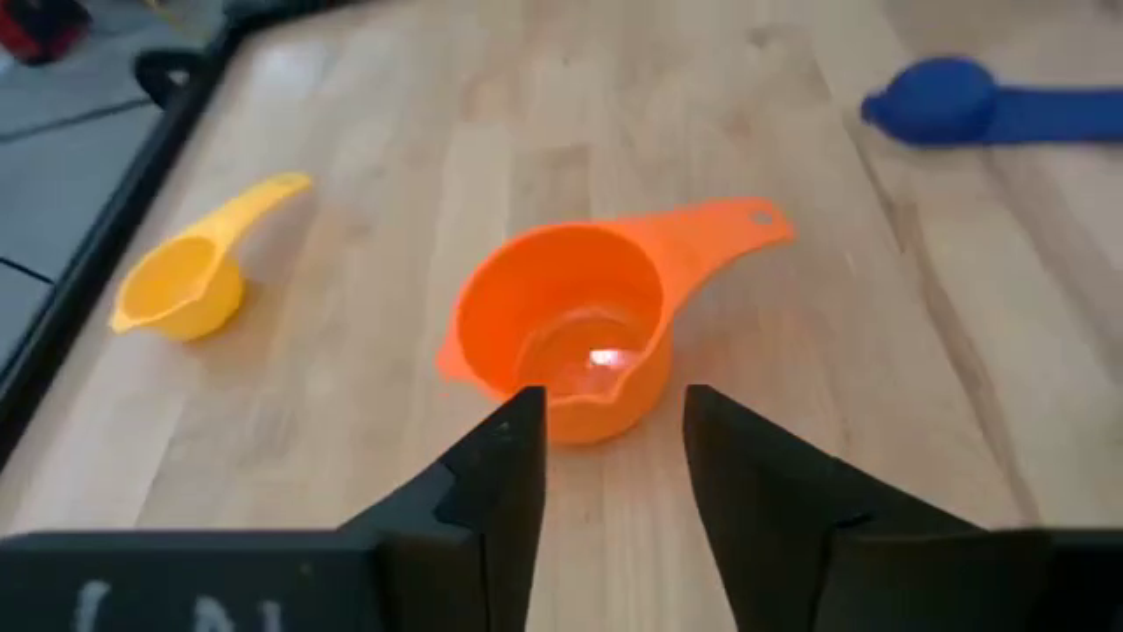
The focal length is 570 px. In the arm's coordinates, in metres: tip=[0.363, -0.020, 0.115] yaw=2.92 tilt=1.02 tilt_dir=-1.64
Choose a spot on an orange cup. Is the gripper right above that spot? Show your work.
Orange cup: at (574, 295)
Where the gripper would land: (678, 571)
Offset right in the picture ≈ -0.030 m
Offset up in the picture ≈ 0.116 m
Picture right, in the arm's axes = (cos(yaw), sin(yaw)) = (cos(2.92), sin(2.92)) = (-0.976, 0.220)
Picture up, in the arm's axes = (-sin(yaw), cos(yaw)) = (-0.220, -0.976)
Move = offset right · picture right + offset up · picture up = -0.030 · (-0.976, 0.220) + 0.116 · (-0.220, -0.976) = (0.004, -0.120) m
Goal = tip + move = (0.363, -0.020) + (0.004, -0.120) = (0.367, -0.140) m
Distance to move = √(0.004² + (-0.120)²) = 0.120 m
Lined up (within 0.02 m)? 0.120 ≥ 0.02, so no
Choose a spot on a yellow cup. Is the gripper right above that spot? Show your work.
Yellow cup: at (181, 288)
Where the gripper would land: (678, 571)
Offset right in the picture ≈ -0.276 m
Offset up in the picture ≈ 0.173 m
Picture right, in the arm's axes = (cos(yaw), sin(yaw)) = (cos(2.92), sin(2.92)) = (-0.976, 0.220)
Picture up, in the arm's axes = (-sin(yaw), cos(yaw)) = (-0.220, -0.976)
Move = offset right · picture right + offset up · picture up = -0.276 · (-0.976, 0.220) + 0.173 · (-0.220, -0.976) = (0.231, -0.230) m
Goal = tip + move = (0.363, -0.020) + (0.231, -0.230) = (0.594, -0.250) m
Distance to move = √(0.231² + (-0.230)²) = 0.326 m
Lined up (within 0.02 m)? 0.326 ≥ 0.02, so no
